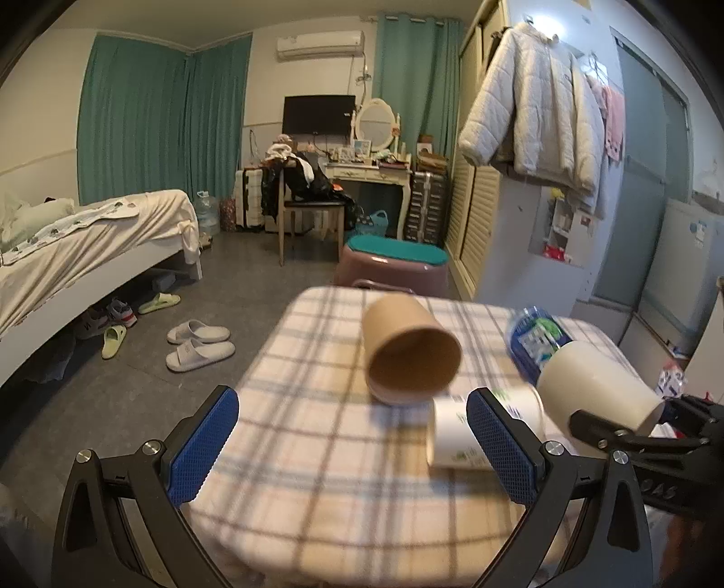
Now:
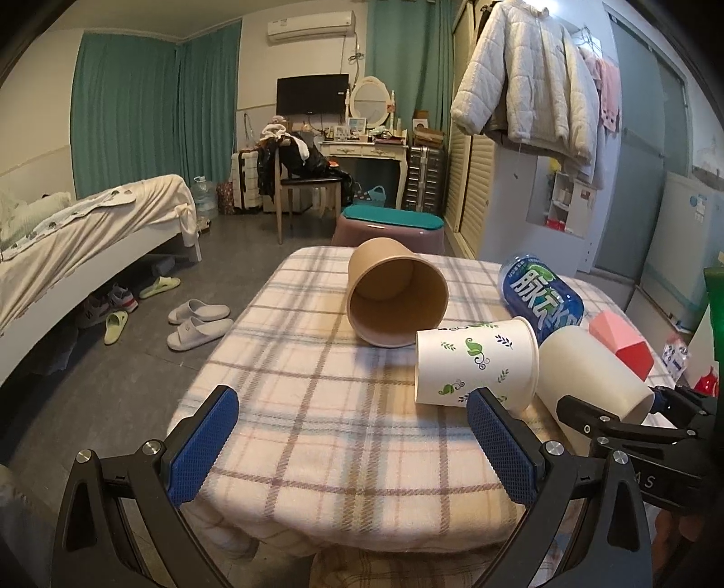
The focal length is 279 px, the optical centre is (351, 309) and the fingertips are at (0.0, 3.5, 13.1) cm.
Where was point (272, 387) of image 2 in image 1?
[290, 447]
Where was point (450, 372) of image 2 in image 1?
[464, 442]
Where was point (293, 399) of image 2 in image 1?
[312, 459]
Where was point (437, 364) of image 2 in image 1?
[452, 435]
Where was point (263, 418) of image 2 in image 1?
[283, 478]
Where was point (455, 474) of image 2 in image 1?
[462, 527]
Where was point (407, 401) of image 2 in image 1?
[420, 461]
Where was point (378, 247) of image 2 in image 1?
[396, 310]
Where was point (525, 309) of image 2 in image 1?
[531, 364]
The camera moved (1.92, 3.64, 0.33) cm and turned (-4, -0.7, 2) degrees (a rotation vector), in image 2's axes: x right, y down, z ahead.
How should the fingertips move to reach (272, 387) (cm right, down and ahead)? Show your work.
Same point in image 1: (290, 447)
Lens distortion: too large to triangulate
Depth: about 20.5 cm
Right of the camera: about -6.2 cm
Down from the camera: about 6.1 cm
From the fingertips = (right, down, depth) - fingertips = (-6.2, 6.1, 20.5) - (0.0, 3.5, 13.1) = (-6.2, 2.6, 7.4) cm
Between the fingers? no
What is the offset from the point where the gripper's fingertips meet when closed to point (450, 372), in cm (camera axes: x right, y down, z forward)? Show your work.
Same point in image 1: (464, 442)
Lens distortion: too large to triangulate
Depth: about 16.6 cm
Right of the camera: about 6.3 cm
Down from the camera: about 3.9 cm
From the fingertips = (right, down, depth) - fingertips = (6.3, 3.9, 16.6) - (0.0, 3.5, 13.1) = (6.3, 0.4, 3.5) cm
Between the fingers? no
